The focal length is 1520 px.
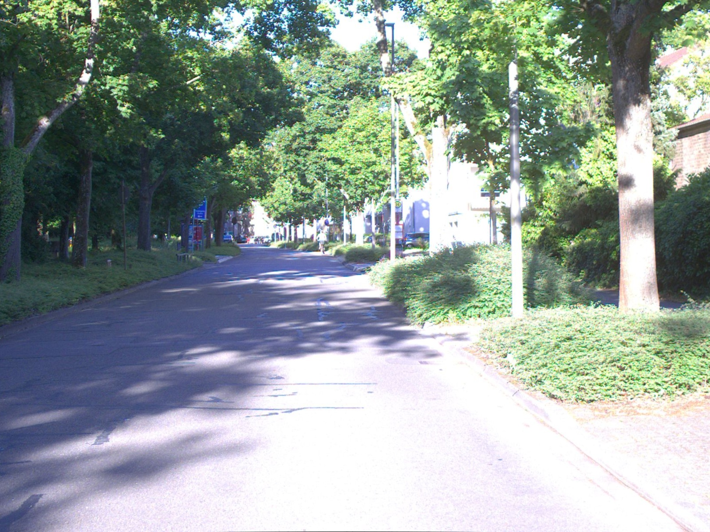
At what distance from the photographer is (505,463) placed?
411 inches

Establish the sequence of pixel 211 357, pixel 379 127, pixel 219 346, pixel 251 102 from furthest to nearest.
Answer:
pixel 379 127
pixel 251 102
pixel 219 346
pixel 211 357

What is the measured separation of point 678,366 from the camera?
43.3 ft

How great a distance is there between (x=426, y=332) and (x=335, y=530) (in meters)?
15.7

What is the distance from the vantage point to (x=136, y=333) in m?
23.6

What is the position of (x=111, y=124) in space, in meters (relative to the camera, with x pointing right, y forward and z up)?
(-7.14, 44.44, 4.11)

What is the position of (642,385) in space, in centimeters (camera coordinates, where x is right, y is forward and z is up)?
(247, 1309, -102)

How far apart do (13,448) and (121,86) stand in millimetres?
33741

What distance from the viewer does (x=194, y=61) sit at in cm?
4777

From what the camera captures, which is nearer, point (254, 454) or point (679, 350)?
point (254, 454)

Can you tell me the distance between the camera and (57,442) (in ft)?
38.1

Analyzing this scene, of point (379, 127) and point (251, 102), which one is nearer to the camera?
point (251, 102)

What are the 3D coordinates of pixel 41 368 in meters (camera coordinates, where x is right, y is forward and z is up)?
(-3.73, 18.10, -1.21)

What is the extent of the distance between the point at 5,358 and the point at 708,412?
34.9 ft

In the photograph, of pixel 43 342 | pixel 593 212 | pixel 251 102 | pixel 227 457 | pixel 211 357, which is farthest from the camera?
pixel 251 102

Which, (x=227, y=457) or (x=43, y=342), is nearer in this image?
(x=227, y=457)

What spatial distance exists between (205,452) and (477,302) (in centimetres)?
1441

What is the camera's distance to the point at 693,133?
139 feet

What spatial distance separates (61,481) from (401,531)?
8.99ft

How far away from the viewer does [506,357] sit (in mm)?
17697

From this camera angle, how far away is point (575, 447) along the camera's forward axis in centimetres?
1134

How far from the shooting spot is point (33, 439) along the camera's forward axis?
11.8 meters

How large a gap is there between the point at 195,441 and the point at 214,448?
0.34 meters
